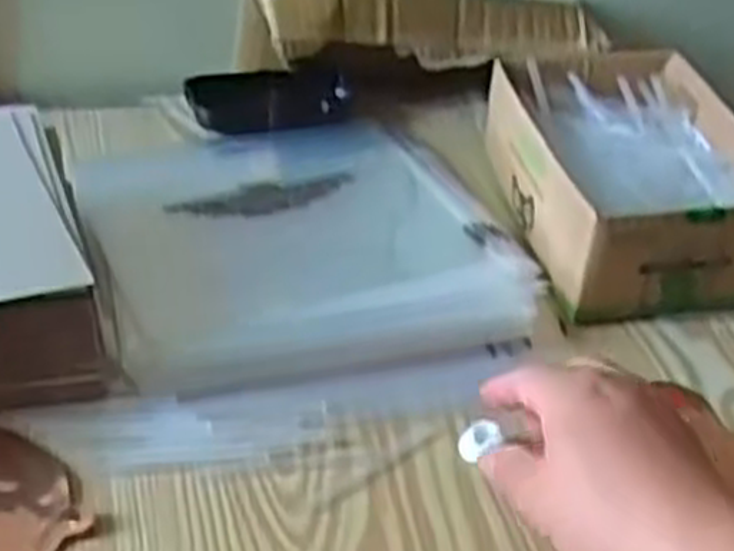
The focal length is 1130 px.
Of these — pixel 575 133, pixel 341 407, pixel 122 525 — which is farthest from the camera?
pixel 575 133

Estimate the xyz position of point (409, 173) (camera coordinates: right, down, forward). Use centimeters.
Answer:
(2.7, -6.3, 70.6)

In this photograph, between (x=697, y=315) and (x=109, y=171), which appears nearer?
(x=697, y=315)

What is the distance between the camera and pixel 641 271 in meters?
0.602

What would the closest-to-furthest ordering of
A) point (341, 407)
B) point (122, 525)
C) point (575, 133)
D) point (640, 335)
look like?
point (122, 525)
point (341, 407)
point (640, 335)
point (575, 133)

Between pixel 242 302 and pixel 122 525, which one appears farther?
pixel 242 302

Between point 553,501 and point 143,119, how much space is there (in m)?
0.469

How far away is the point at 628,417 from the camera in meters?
0.409

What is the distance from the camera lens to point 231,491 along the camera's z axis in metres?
0.503

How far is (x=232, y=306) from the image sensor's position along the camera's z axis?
627 millimetres

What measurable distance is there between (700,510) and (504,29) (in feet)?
1.678

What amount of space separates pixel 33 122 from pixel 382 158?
0.216m

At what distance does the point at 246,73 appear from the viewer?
795 mm

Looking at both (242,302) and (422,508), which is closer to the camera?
(422,508)

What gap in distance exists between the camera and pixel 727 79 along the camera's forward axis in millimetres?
1103

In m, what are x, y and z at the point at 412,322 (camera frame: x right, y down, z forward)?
(0.025, 0.026, 0.614)

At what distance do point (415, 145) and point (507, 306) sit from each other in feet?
0.626

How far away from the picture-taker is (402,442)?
1.754ft

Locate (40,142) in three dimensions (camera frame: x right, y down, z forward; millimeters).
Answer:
(-179, -73, 628)

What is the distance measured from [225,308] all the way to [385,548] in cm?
19.4

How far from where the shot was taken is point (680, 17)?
1.095 metres

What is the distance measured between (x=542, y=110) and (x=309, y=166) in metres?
0.152

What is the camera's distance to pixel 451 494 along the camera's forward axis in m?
0.507
